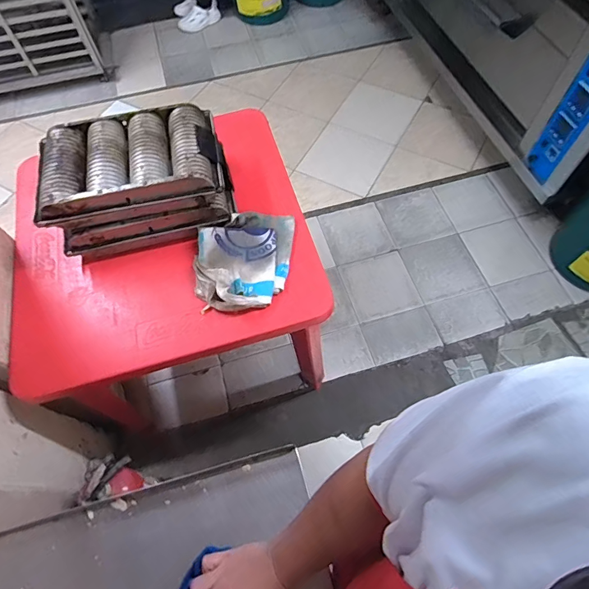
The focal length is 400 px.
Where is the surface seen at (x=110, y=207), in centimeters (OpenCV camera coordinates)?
(-42.3, -20.1, 93.3)

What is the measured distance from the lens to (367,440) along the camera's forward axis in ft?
4.792

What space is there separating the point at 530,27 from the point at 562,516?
210.7 centimetres

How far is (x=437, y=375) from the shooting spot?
159.7 cm

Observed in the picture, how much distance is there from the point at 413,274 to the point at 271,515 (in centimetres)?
140.3

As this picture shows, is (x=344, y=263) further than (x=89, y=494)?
Yes

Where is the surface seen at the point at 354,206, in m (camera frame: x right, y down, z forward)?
(0.300, -0.437, 2.016)

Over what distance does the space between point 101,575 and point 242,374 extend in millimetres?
1030

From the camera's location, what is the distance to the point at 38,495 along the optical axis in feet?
3.132

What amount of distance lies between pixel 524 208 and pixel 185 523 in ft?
6.518

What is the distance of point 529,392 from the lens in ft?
0.730

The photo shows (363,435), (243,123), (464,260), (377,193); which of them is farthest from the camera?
(377,193)

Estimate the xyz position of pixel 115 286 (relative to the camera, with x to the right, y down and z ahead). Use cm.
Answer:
(-44.4, -1.9, 100.7)

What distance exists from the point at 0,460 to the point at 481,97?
2.393 m

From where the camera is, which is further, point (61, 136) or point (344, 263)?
point (344, 263)

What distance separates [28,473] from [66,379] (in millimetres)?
270

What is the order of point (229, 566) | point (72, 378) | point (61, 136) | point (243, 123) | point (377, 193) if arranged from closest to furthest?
point (229, 566) → point (72, 378) → point (61, 136) → point (243, 123) → point (377, 193)

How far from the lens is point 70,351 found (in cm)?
91.8

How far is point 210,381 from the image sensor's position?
5.194ft

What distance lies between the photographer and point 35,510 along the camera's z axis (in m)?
0.931

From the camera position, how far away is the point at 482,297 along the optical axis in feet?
5.746

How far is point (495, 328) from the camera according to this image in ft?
5.531

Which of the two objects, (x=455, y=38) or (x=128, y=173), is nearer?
(x=128, y=173)
